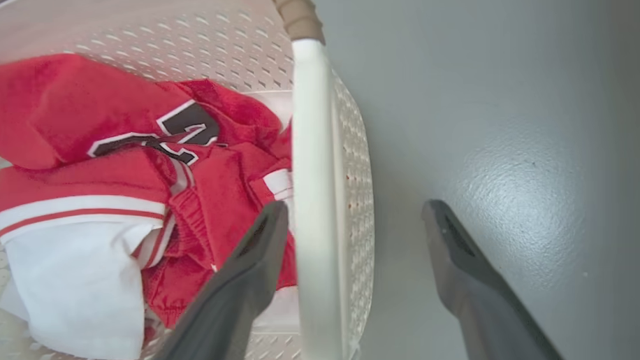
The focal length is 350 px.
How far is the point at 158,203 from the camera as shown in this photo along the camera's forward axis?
224 mm

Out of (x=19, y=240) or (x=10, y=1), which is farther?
(x=19, y=240)

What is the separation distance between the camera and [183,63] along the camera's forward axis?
0.209m

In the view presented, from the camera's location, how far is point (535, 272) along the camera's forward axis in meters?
0.185

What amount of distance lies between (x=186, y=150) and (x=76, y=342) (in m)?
0.151

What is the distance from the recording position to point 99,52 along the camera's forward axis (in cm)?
19.6

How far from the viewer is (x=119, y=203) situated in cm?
21.6

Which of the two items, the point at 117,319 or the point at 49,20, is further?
the point at 117,319

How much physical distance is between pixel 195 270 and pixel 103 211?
0.065 m

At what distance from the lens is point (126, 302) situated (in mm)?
229

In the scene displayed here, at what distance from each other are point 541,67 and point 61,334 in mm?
352

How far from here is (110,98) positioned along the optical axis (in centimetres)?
20.9

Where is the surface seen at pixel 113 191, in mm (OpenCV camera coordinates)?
(-125, 7, 215)

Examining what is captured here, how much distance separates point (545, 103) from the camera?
0.192 m

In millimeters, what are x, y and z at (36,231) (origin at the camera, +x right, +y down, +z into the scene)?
(-173, 31, 216)

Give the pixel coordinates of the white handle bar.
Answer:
(313, 212)

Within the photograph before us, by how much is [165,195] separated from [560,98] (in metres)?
0.248
